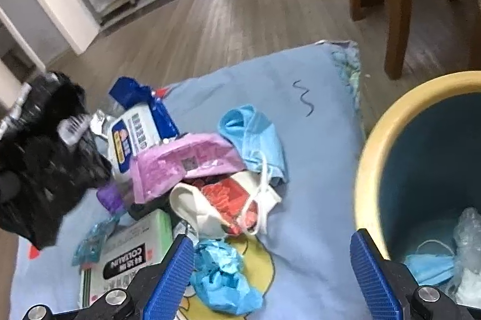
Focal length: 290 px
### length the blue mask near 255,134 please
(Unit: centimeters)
8.3 centimeters

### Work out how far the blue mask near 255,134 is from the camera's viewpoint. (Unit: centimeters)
25.4 centimeters

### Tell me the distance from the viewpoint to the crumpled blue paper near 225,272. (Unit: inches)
7.7 inches

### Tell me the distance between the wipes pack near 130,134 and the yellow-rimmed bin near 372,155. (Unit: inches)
9.4 inches

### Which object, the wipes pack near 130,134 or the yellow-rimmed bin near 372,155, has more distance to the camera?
the wipes pack

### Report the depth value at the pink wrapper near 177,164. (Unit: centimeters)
25.2 centimeters

